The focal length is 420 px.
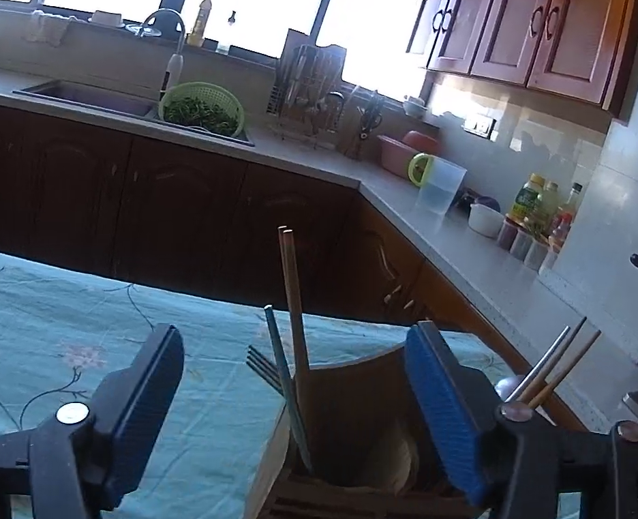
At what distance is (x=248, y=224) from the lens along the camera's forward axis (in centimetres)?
134.5

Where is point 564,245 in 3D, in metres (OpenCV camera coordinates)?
(0.690, -0.025, 1.050)

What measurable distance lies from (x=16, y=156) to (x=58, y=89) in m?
0.554

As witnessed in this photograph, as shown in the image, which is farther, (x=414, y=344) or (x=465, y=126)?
(x=465, y=126)

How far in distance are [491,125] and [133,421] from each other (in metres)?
1.841

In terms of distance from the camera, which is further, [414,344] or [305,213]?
[305,213]

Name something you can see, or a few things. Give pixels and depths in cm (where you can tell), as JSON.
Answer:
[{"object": "floral turquoise tablecloth", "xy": [28, 368], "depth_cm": 30.8}, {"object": "fork", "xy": [263, 362]}]

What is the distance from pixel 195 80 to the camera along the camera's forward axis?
161.3 cm

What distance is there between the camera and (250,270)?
4.679 ft

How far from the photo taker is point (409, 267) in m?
1.036

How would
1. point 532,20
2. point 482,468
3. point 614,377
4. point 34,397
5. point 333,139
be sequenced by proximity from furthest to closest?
point 333,139 > point 532,20 > point 614,377 > point 34,397 > point 482,468

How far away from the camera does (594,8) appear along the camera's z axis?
0.845 metres

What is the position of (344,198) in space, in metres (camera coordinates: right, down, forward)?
(0.085, -0.200, 1.388)

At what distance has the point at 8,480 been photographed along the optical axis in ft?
0.174

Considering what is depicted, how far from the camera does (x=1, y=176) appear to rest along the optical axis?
3.367 ft

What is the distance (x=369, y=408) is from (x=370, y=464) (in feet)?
0.123

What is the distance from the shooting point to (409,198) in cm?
139.6

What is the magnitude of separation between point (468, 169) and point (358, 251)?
2.520ft
